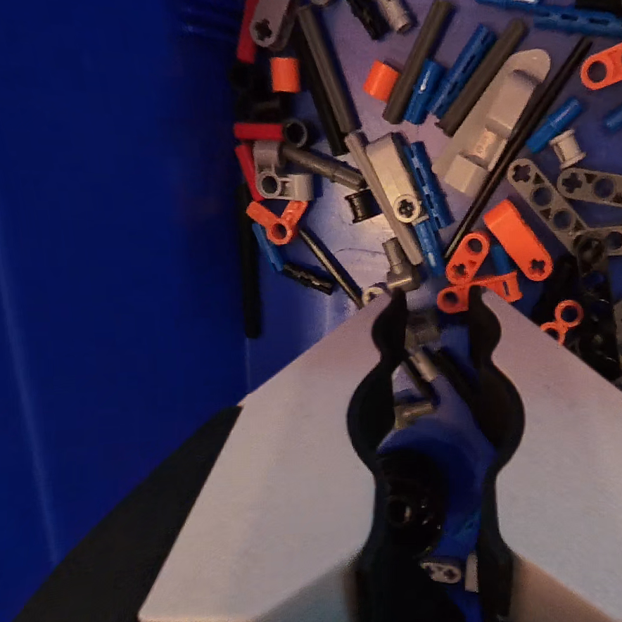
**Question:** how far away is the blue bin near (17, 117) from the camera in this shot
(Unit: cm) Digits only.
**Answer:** 12.1

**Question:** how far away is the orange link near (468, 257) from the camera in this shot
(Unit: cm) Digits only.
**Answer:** 15.0

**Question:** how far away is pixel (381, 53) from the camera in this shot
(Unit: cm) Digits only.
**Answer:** 15.5

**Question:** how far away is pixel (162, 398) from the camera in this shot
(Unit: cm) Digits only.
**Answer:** 16.6

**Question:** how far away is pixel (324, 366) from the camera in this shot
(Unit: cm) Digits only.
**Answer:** 10.5

